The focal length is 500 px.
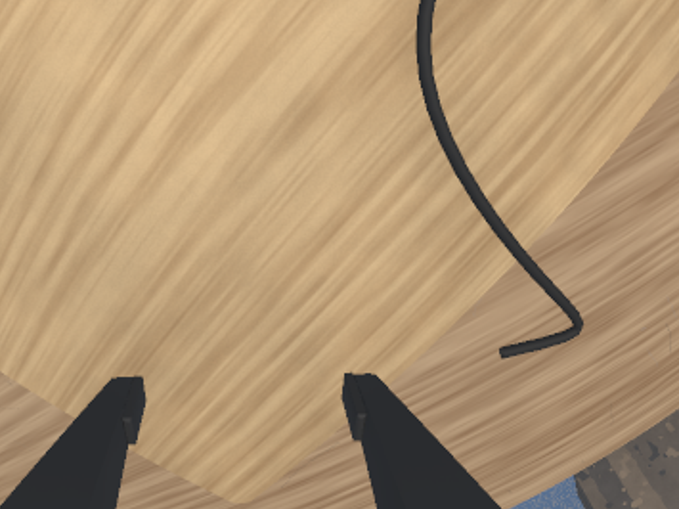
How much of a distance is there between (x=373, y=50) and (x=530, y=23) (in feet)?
0.201

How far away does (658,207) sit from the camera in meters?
0.202

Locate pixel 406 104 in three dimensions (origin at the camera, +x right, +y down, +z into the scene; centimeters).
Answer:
(2.4, -5.2, 16.9)

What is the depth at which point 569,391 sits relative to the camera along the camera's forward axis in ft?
0.774

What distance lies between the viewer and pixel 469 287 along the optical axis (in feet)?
0.662

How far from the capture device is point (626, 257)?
0.686ft

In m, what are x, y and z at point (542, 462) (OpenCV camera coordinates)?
(0.121, 0.114, 0.256)

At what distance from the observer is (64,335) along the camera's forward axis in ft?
0.599

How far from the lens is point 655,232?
0.207m

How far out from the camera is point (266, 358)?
0.658ft

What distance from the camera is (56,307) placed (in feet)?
0.581

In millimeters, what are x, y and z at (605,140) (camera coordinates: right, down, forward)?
(111, -48, 185)

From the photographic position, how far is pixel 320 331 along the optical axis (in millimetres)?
199

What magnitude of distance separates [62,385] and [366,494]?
0.537 ft
